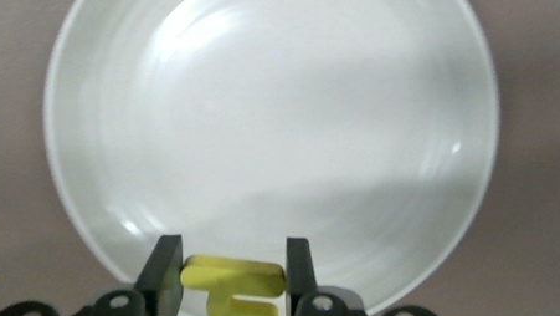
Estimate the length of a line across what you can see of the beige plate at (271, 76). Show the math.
Physical size ~ 19.6 cm
Edge pixels: (48, 66), (498, 124)
Size in pixels = sqrt((498 - 48)**2 + (124 - 66)**2) = 454 px
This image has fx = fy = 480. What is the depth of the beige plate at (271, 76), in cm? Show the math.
Distance from the camera = focal length * physical size / size in pixels = 480 * 19.6 / 454 = 20.7 cm
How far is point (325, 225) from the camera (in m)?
0.236
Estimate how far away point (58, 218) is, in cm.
24.7
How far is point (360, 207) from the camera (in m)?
0.233
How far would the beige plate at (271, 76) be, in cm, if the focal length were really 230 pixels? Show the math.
Distance from the camera = focal length * physical size / size in pixels = 230 * 19.6 / 454 = 9.9 cm
